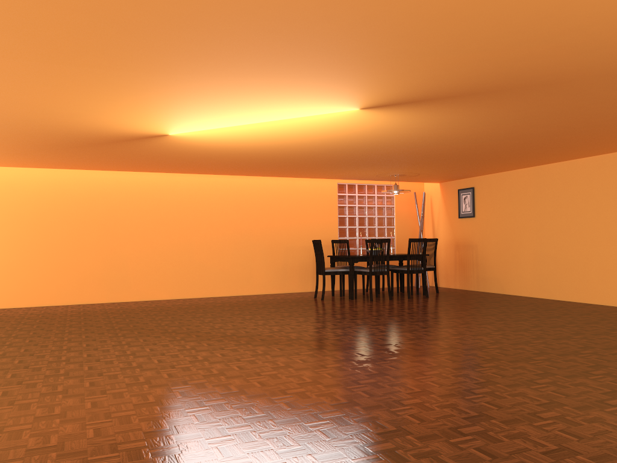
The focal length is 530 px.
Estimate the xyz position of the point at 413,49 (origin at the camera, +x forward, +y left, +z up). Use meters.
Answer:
(2.66, -0.52, 0.91)

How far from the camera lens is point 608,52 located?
9.03ft

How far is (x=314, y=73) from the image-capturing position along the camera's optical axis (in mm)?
3023

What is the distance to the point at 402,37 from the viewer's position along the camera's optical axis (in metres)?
2.51

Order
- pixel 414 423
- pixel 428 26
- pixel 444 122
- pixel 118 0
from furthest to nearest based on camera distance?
pixel 444 122 > pixel 428 26 > pixel 414 423 > pixel 118 0

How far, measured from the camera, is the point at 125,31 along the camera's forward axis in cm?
238

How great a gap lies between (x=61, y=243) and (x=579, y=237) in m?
6.46

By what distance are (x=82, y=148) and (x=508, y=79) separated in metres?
3.94

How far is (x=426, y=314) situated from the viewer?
554cm

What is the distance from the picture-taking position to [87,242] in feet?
23.2

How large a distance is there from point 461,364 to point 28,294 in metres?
5.69

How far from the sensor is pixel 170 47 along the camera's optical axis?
2584 millimetres

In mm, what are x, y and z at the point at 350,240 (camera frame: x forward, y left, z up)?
(8636, -687, -141)

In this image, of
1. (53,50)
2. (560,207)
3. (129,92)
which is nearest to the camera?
(53,50)

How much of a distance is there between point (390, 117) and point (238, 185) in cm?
415

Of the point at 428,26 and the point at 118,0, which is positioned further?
the point at 428,26

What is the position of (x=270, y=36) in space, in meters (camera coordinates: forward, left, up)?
(2.47, 0.17, 0.90)

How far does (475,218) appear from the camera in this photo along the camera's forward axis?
804 cm

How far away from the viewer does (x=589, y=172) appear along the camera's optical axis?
6245 millimetres

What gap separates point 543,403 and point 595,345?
1615mm

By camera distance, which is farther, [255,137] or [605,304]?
[605,304]

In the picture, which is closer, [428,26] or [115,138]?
[428,26]

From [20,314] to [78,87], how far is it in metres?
3.86
